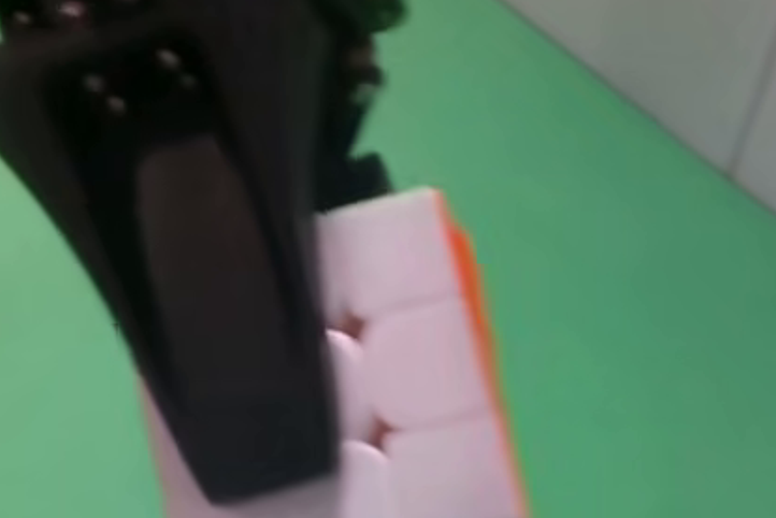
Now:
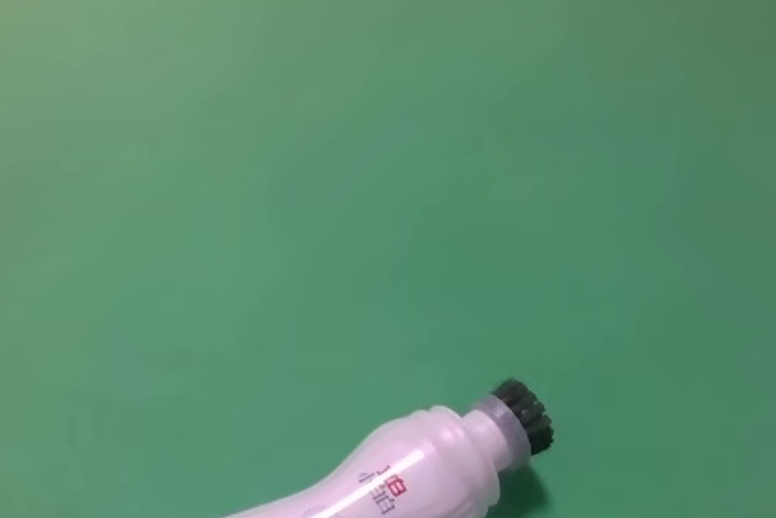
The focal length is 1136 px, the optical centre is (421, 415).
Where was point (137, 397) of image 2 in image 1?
[120, 444]
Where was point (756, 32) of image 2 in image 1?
[606, 159]
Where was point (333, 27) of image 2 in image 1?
hidden
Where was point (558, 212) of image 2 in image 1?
hidden
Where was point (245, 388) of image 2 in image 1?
hidden
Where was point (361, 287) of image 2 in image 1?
hidden
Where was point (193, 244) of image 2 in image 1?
hidden
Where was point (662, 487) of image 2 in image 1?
[547, 495]
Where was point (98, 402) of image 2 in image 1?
[89, 449]
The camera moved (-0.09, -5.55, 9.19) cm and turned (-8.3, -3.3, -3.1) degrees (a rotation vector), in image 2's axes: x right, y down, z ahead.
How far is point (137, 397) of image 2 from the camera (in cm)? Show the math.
In image 1: (120, 444)
Lens distortion: small
Without the rotation = (120, 444) rotated by (8.3, 3.3, 3.1) degrees = (190, 265)
Disparity in y = 265 − 397 = -132 px
Pixels from centre = 265 − 415 = -150 px
Depth = (focal length × move down − pixels from centre × move ahead) / disparity = (1136 × (-5.55) − (-150) × 9.19) / (-132) = (-6304.8 − (-1378.5)) / (-132) = -4926.3 / (-132) = 37.3 cm
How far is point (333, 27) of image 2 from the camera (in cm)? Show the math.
In image 1: hidden, so can't triangulate
Depth ≈ 48.5 cm
